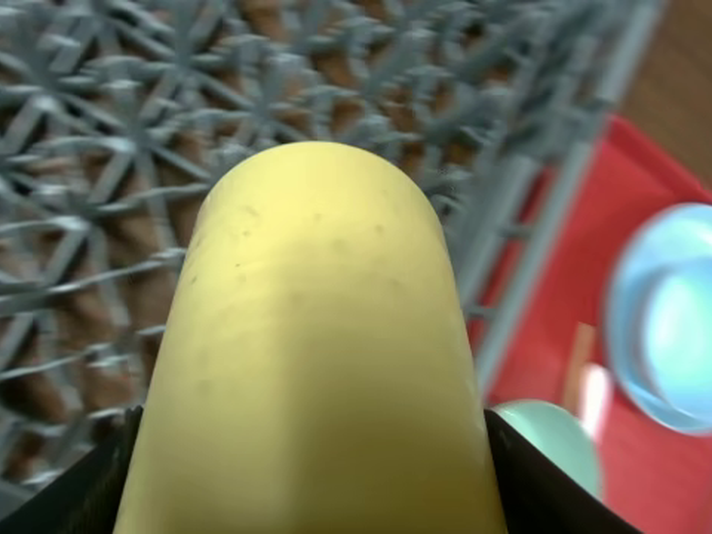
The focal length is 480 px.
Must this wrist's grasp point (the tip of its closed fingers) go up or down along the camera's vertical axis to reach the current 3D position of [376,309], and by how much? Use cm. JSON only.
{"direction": "up", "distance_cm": 2.7}

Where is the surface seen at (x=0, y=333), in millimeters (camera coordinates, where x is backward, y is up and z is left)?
(-248, -36, 196)

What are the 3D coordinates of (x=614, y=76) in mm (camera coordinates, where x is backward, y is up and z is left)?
(-280, 107, -144)

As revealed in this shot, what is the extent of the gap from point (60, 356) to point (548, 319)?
337mm

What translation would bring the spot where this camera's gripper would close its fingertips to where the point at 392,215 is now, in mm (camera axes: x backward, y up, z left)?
(-8, 45, -16)

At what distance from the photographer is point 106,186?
0.263 meters

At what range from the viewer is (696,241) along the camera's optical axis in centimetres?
42.1

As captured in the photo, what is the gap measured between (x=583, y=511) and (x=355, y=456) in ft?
0.110

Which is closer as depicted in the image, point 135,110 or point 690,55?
point 135,110

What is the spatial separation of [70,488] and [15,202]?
0.231 metres

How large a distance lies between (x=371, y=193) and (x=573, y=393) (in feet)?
1.130

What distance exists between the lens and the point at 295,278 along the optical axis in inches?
3.29

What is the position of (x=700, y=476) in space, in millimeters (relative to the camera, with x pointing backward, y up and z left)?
(-433, -180, -295)

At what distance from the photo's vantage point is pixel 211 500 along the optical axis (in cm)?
6.2

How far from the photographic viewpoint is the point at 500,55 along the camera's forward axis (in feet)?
1.162

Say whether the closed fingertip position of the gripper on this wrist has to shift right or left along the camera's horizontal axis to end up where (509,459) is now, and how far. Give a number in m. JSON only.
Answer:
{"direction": "right", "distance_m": 0.036}

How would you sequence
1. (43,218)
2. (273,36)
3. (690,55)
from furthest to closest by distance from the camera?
(690,55)
(273,36)
(43,218)

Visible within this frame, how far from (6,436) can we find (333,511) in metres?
0.269

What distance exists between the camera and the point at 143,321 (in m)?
0.278

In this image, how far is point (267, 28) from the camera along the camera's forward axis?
0.985 ft

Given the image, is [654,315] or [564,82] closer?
[564,82]

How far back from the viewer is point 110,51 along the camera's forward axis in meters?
0.264

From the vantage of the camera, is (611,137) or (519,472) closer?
(519,472)

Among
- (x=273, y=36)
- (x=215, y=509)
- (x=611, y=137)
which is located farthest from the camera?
(x=611, y=137)

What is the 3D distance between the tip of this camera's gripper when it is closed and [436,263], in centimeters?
4.4

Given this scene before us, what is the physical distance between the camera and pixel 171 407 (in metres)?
0.075

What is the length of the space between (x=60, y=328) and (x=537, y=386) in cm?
33.3
